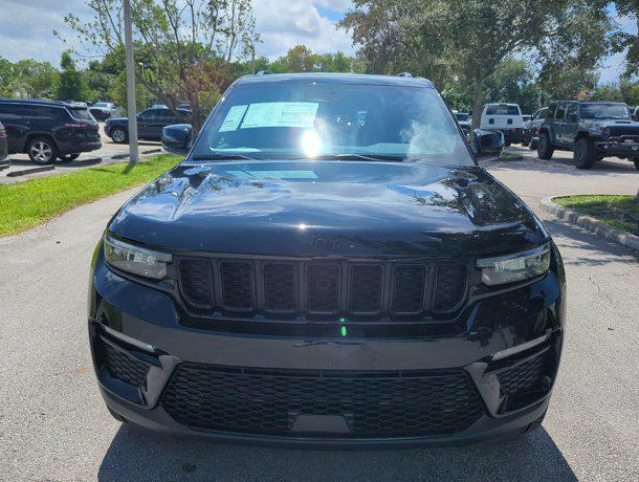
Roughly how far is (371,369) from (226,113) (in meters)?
2.25

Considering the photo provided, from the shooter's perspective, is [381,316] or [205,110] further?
[205,110]

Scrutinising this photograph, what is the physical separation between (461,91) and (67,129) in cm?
2352

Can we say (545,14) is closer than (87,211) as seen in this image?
No

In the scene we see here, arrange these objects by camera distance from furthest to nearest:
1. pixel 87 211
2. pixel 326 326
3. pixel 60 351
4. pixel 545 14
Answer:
pixel 545 14, pixel 87 211, pixel 60 351, pixel 326 326

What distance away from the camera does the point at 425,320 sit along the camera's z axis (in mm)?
2049

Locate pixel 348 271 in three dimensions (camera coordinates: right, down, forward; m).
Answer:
(0.10, 0.11, 2.03)

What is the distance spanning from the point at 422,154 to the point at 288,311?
1685mm

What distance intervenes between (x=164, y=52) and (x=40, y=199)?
12.4 meters

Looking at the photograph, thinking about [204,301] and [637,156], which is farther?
[637,156]

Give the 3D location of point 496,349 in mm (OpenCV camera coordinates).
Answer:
(624, 383, 2049)

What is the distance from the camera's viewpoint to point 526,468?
2561mm

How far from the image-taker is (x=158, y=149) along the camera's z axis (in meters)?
24.2

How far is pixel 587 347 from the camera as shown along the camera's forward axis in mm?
4019

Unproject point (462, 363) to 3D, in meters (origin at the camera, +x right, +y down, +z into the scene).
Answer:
(0.49, 0.42, 2.01)

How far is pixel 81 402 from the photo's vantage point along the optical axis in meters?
3.09

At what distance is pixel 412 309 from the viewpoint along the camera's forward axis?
6.76ft

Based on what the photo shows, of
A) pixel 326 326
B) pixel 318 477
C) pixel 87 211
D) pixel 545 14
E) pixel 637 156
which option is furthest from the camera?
pixel 545 14

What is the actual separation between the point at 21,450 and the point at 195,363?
124 centimetres

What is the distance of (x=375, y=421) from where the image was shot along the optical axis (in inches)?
80.2

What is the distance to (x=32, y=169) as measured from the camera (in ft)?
48.1

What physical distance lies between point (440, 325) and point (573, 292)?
3789 millimetres

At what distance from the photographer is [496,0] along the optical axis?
23601 mm
